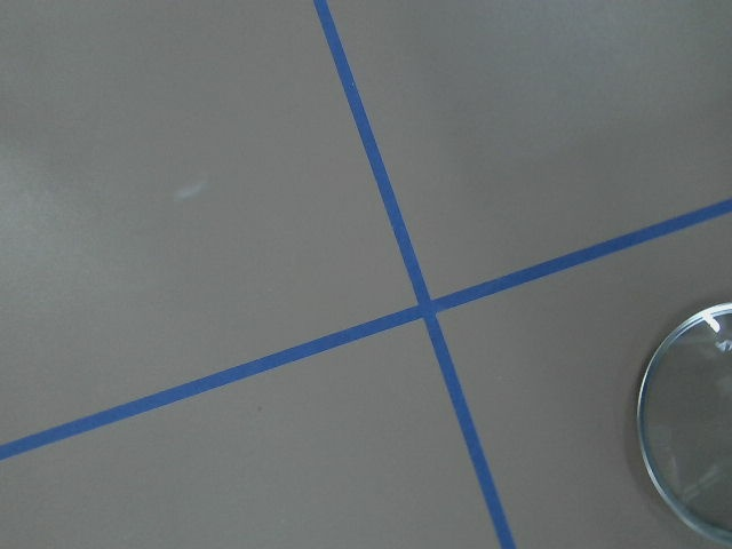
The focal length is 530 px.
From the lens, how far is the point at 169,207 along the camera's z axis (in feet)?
1.33

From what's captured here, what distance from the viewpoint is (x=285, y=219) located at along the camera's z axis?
405 mm

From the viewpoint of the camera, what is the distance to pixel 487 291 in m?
0.40

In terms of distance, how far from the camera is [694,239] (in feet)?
1.33

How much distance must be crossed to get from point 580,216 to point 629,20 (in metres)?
0.17

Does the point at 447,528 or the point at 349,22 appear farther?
the point at 349,22

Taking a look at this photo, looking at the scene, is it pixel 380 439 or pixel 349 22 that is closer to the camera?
pixel 380 439

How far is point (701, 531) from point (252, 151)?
0.43 metres

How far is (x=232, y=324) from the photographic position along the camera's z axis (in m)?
0.40

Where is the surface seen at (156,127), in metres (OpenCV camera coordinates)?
(-0.163, -0.116, 0.413)

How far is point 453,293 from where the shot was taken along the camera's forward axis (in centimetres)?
39.9

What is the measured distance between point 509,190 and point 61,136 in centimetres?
35.0

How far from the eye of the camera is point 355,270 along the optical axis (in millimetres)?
401

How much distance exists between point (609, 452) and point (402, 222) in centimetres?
22.7

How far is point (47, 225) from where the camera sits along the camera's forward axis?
1.325 ft

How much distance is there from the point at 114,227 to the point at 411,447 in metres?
0.28

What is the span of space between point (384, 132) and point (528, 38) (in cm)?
13.9

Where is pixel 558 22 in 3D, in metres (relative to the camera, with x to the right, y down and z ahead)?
(0.154, -0.204, 0.424)

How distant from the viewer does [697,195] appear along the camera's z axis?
409 millimetres

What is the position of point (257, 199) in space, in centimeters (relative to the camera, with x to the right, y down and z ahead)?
(-8.3, -5.9, 40.7)

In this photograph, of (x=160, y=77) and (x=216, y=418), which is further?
(x=160, y=77)
